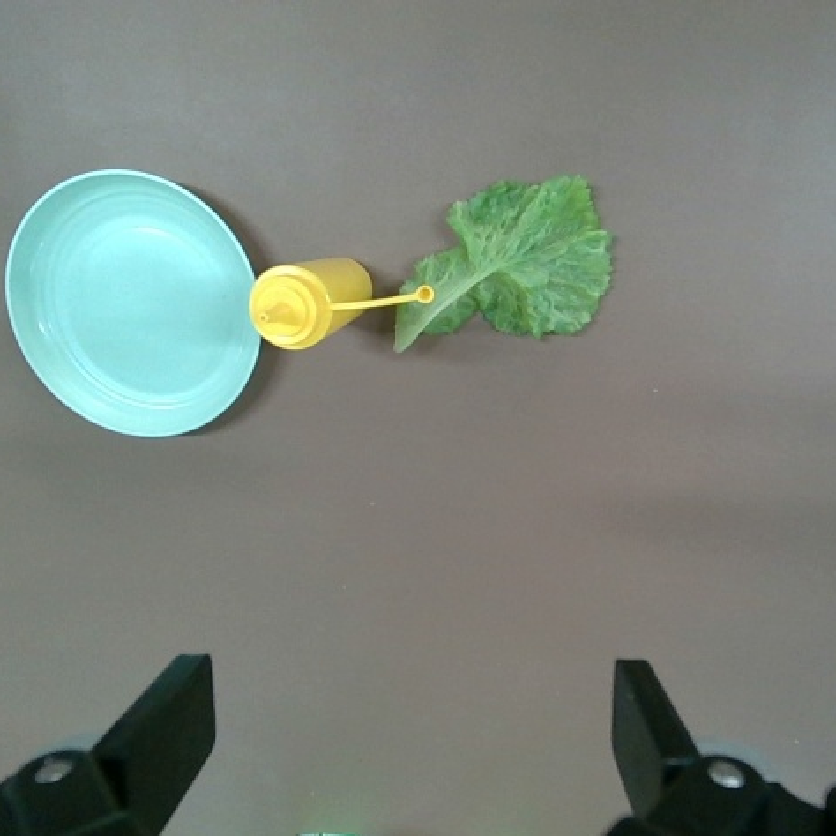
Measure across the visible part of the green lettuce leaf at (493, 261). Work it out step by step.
True span ≈ 14.0 cm
Opposite edges: (415, 269), (609, 251)
Span in the image = √((609 − 415)² + (269 − 251)²) = 195 px
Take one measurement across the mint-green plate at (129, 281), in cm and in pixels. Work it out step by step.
True span ≈ 19.9 cm
Opposite edges: (132, 171), (132, 434)
Span in the image = 434 − 171 = 263 px
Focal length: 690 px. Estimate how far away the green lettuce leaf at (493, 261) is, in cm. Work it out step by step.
Distance from the camera = focal length × true span / span in the image = 690 × 14.0 / 195 = 49.5 cm
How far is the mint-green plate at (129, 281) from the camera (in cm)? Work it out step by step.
Distance from the camera = focal length × true span / span in the image = 690 × 19.9 / 263 = 52.2 cm
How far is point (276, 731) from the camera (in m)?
0.639
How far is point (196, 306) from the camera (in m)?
0.526
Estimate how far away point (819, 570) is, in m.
0.549
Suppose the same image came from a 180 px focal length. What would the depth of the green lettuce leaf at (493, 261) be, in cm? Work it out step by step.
Distance from the camera = focal length × true span / span in the image = 180 × 14.0 / 195 = 12.9 cm
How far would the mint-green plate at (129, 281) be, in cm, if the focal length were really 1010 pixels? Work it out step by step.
Distance from the camera = focal length × true span / span in the image = 1010 × 19.9 / 263 = 76.4 cm
